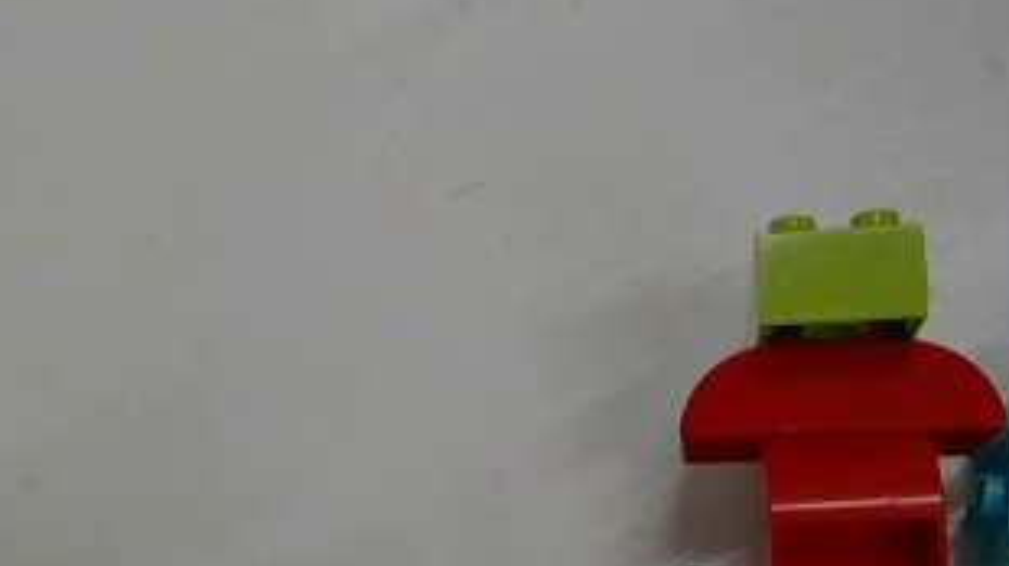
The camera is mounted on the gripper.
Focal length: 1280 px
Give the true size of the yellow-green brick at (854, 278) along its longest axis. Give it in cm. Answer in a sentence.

Judging from the image, the yellow-green brick at (854, 278) is about 3.1 cm long.

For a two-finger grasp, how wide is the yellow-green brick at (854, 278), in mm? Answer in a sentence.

For the yellow-green brick at (854, 278), the width is 21 mm.

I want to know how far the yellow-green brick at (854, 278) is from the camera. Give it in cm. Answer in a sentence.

Along the camera's viewing axis, the yellow-green brick at (854, 278) is 24.7 cm out.

